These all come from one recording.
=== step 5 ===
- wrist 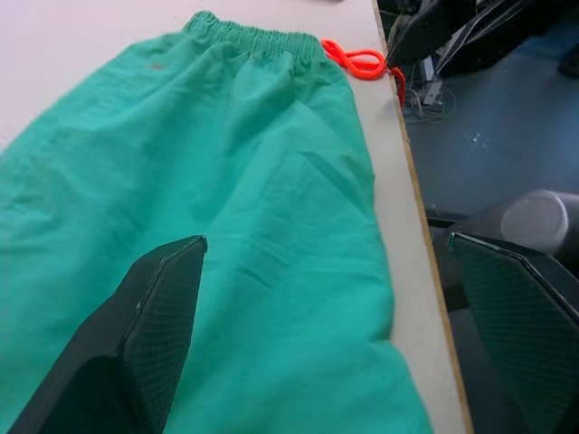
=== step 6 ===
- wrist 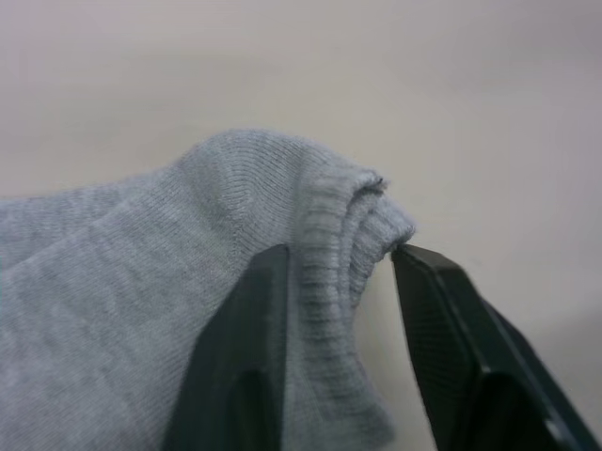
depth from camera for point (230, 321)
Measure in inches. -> 2.6
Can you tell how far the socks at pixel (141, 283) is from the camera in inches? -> 3.5
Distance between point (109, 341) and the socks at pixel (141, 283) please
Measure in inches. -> 0.6
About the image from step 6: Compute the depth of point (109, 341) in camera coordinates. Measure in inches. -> 3.2
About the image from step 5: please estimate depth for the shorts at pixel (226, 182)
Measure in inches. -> 7.9
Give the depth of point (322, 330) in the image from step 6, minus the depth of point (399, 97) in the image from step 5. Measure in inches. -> -7.9
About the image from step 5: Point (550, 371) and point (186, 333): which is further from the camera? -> point (186, 333)
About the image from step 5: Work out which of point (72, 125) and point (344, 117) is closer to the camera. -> point (72, 125)
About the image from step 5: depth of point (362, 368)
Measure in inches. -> 5.8
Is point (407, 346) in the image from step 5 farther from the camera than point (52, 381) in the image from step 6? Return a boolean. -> True
